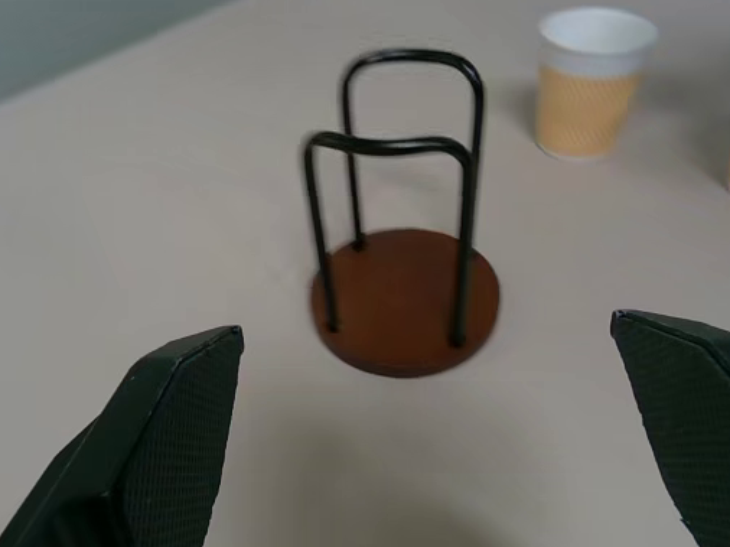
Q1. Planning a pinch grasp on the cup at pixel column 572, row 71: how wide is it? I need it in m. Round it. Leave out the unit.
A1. 0.06

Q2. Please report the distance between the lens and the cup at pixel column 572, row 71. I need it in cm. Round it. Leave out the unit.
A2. 36

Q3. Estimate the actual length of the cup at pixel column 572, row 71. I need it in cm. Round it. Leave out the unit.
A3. 10

